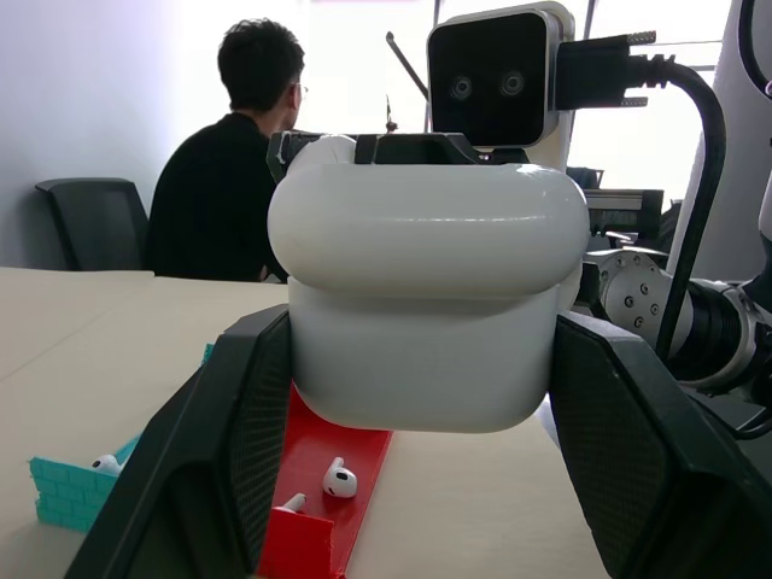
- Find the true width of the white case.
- Roughly 4.8 cm
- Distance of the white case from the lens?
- Roughly 8.3 cm
